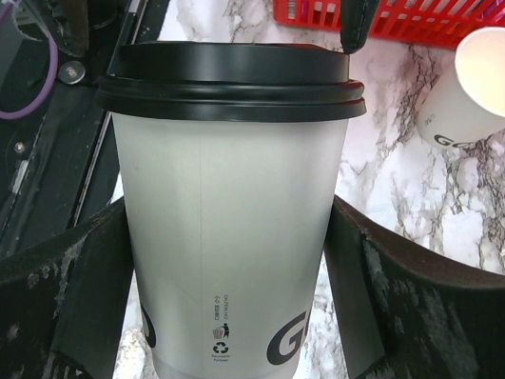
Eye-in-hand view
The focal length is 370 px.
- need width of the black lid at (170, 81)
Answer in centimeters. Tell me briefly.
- 1.9 cm, roughly.
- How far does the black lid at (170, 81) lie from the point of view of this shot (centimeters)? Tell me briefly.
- Maybe 9.2 cm.
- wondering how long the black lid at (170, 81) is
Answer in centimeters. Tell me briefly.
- Approximately 7.5 cm.
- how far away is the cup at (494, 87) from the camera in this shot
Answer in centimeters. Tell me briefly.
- I'd estimate 36.2 cm.
